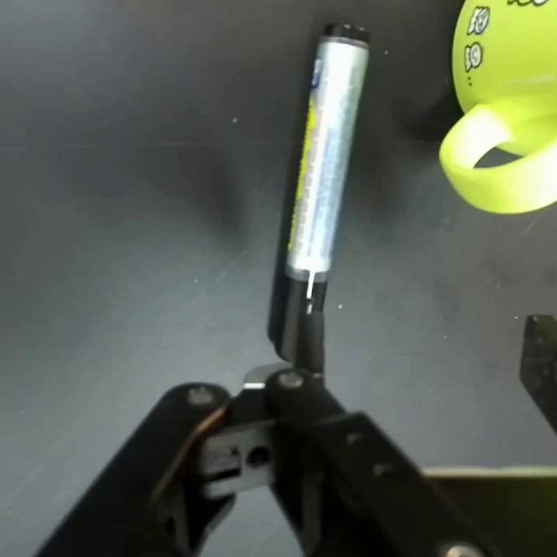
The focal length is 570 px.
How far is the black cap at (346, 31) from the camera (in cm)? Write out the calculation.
Real span ≈ 1.7 cm
Edge pixels: (325, 28), (369, 35)
Apparent span = √((369 - 325)² + (35 - 28)²) = 45 px
Distance = focal length × real span / apparent span = 570 × 1.7 / 45 = 21.5 cm
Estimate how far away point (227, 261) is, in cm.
22.4
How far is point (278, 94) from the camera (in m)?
0.213
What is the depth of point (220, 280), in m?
0.225
